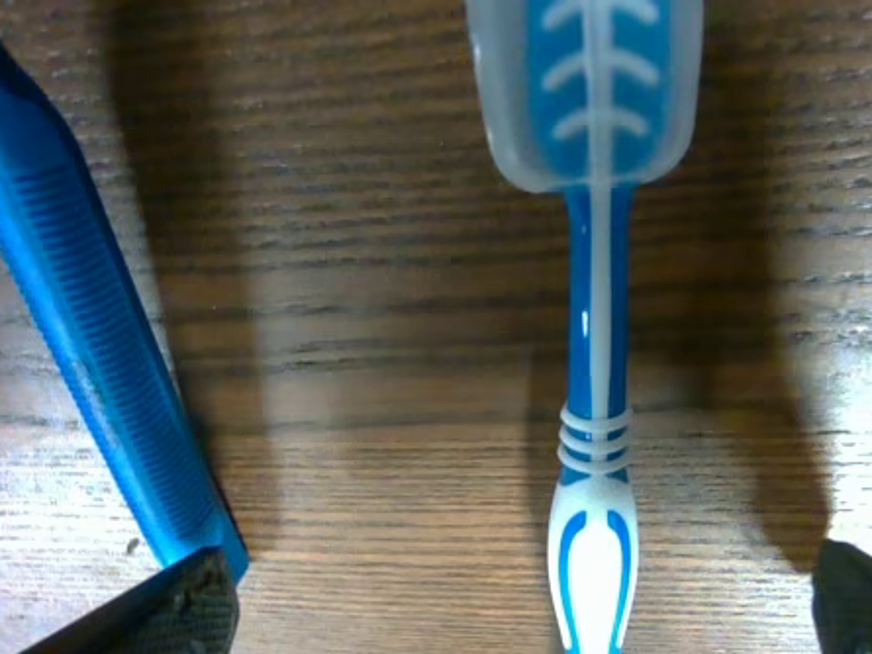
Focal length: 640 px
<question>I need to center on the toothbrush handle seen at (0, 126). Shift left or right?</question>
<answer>Hmm, left.</answer>
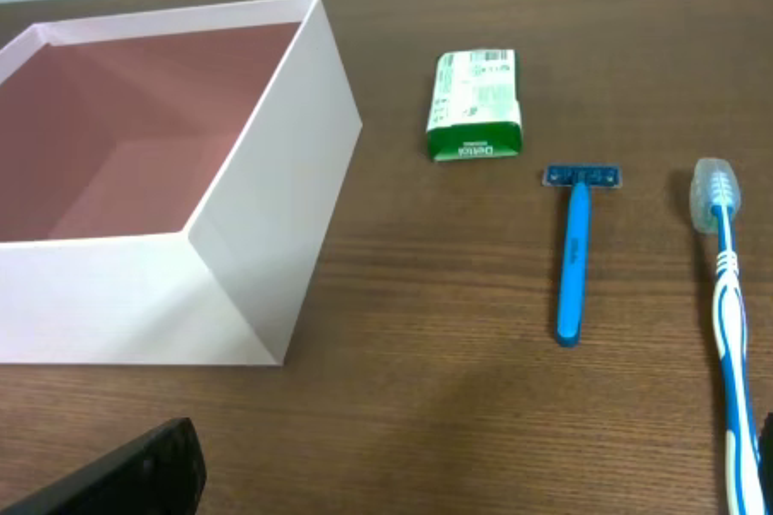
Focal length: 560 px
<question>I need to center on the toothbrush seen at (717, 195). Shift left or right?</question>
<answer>Hmm, right.</answer>
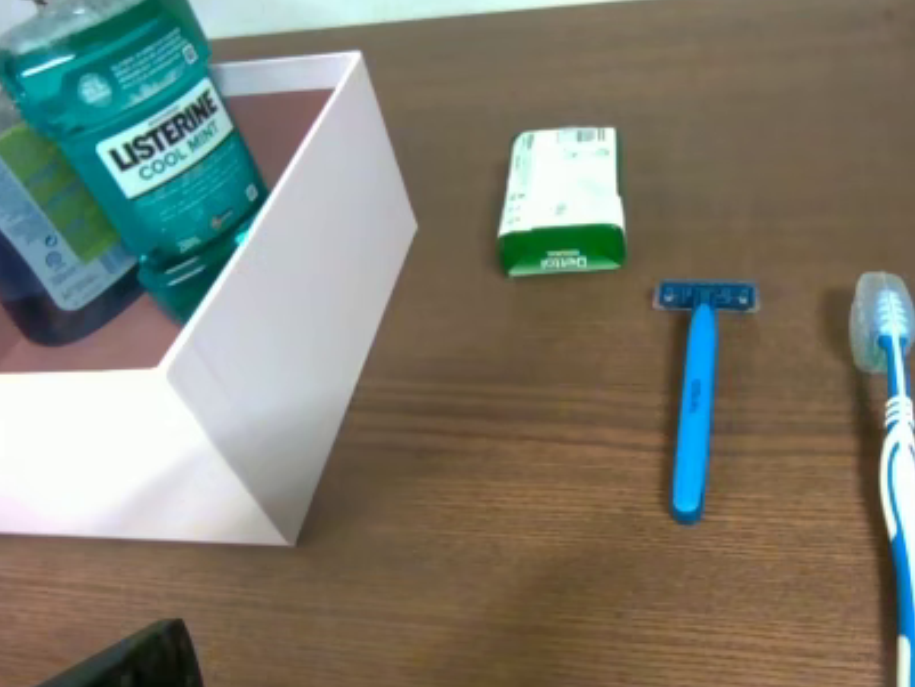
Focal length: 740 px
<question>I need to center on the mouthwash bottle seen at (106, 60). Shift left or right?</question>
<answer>Hmm, left.</answer>
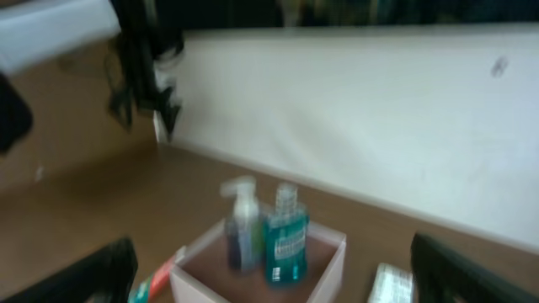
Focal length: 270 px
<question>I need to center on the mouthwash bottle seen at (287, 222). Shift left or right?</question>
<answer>Hmm, right.</answer>
